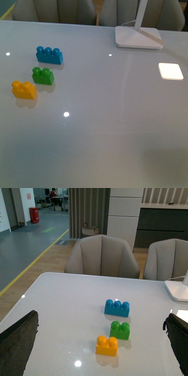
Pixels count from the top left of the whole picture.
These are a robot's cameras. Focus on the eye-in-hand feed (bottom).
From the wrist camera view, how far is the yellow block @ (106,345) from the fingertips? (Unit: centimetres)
Roughly 38.6 cm.

